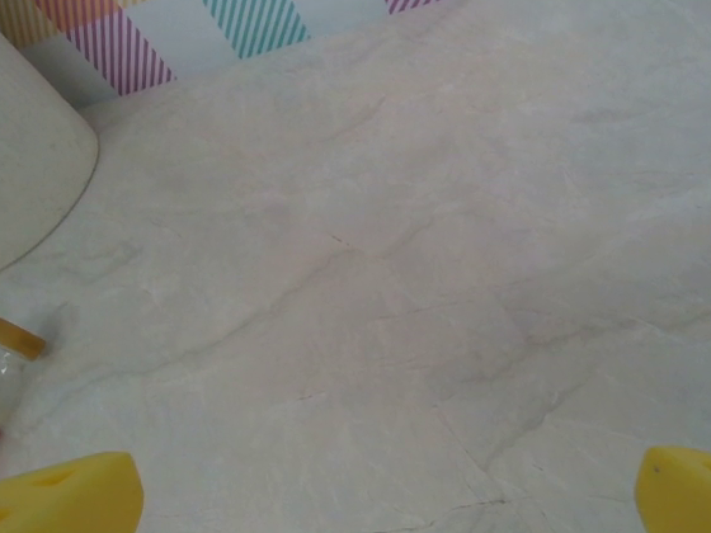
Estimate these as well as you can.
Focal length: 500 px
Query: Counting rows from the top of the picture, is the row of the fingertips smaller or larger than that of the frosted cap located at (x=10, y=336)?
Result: larger
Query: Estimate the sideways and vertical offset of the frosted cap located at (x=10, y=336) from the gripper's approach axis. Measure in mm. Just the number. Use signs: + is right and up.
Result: -290, -133
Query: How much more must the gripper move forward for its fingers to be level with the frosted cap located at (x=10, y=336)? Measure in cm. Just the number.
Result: 25.9
